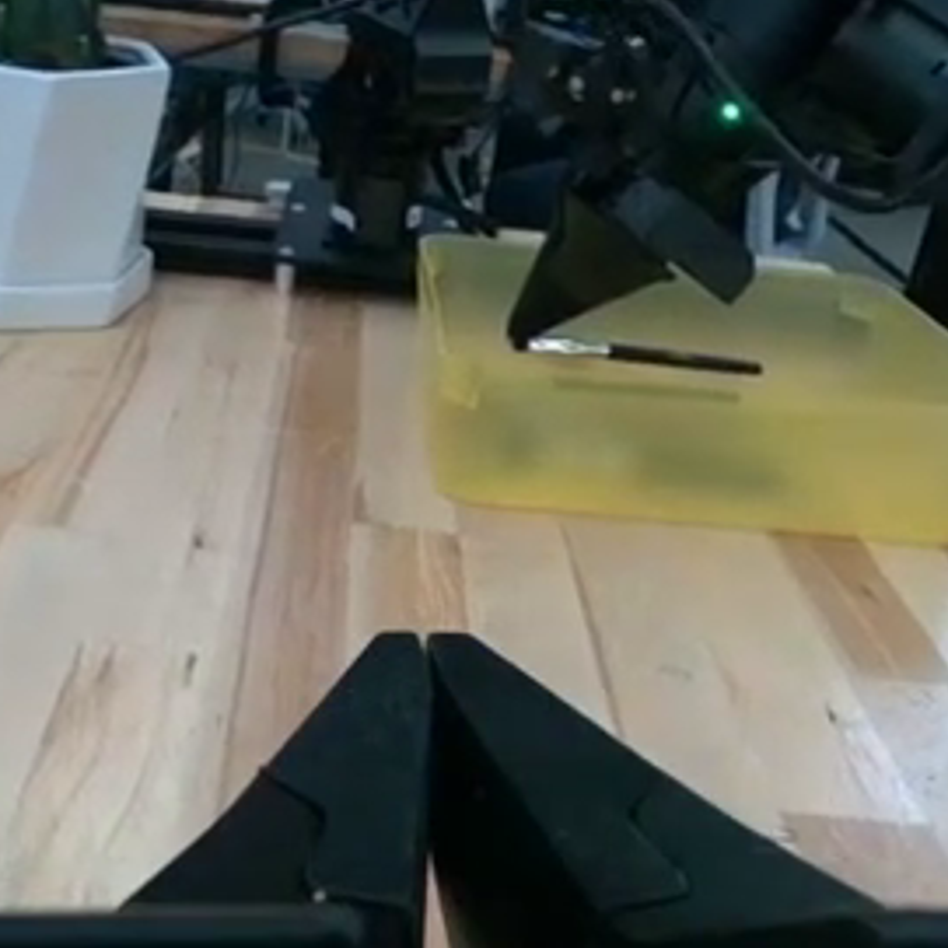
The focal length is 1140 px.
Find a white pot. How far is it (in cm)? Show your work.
Location: (33, 141)
Endpoints: (36, 71), (36, 327)
Size in the image = 327 - 71 = 256 px
Physical size ≈ 13.3 cm
Distance from the camera = focal length · physical size / size in the image = 1140 · 13.3 / 256 = 59.2 cm
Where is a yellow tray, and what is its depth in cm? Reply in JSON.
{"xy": [865, 442], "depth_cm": 47.1}
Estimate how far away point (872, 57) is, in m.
0.43
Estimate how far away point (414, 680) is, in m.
0.09
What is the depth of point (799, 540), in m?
0.49
